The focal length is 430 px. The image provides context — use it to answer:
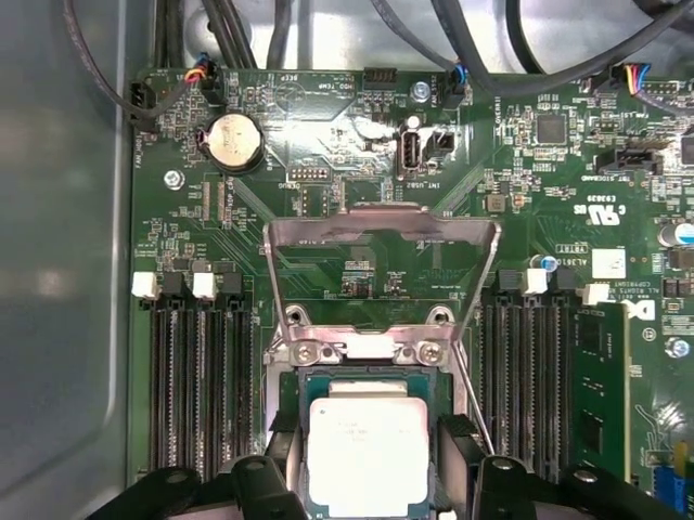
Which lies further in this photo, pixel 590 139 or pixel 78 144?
pixel 590 139

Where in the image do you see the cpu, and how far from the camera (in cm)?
(369, 449), 14.6 cm

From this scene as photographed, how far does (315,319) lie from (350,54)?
4.45 inches

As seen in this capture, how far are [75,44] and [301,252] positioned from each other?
0.325ft

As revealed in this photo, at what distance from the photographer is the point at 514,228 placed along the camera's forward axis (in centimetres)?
16.8

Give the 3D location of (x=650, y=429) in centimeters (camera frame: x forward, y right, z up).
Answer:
(16.6, 11.9, -6.4)

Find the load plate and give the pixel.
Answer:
(380, 222)

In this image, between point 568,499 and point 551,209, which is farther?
point 551,209

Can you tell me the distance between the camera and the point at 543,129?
0.169 meters

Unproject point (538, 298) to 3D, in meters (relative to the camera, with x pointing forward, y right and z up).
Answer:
(0.160, 0.072, -0.012)

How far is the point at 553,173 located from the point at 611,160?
2.0 cm

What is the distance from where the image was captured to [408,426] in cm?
14.8

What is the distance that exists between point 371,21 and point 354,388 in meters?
0.152

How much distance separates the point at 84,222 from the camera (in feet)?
0.457

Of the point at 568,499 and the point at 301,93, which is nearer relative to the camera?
the point at 568,499

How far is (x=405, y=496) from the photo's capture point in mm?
150

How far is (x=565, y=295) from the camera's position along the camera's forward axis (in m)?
0.157

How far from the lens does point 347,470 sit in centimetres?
14.6

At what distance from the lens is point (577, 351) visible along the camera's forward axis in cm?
15.7
